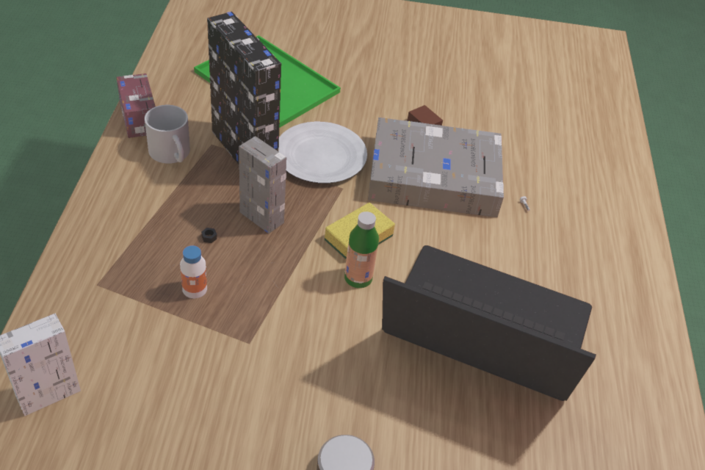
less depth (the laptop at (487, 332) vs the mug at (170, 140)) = laptop
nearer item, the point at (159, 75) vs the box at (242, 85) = box at (242, 85)
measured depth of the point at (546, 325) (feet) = 4.8
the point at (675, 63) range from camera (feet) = 12.3
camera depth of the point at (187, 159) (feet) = 5.6
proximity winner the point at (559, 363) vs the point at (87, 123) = point at (559, 363)
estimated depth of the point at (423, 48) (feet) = 6.8
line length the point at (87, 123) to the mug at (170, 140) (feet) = 5.3
